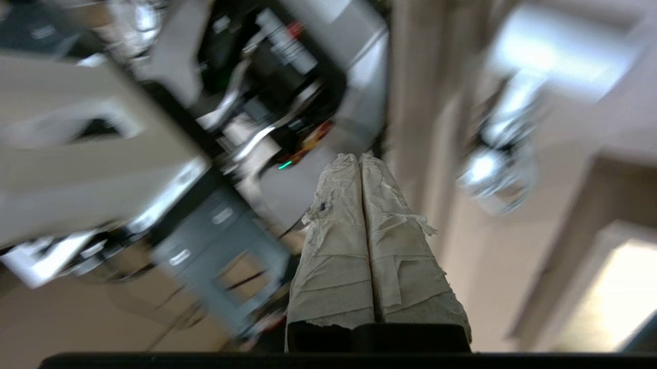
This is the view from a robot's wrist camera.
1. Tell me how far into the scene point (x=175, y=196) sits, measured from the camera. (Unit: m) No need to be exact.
about 0.44 m
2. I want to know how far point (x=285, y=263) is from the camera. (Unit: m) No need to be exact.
about 0.45 m
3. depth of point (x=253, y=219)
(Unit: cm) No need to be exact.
about 44 cm
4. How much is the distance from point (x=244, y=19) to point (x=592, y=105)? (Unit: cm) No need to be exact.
about 58 cm
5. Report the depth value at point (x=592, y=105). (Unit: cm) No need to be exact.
about 38 cm
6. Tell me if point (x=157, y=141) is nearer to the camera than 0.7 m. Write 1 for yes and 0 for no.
1
